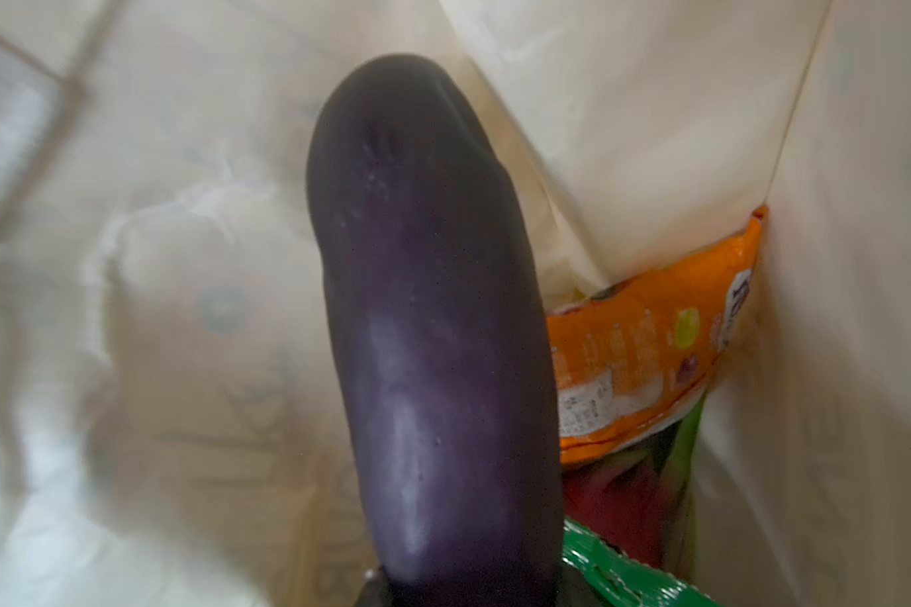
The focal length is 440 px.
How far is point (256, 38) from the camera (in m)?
0.094
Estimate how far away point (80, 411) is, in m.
0.101
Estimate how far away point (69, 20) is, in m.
0.079
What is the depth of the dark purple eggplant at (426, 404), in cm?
8.5
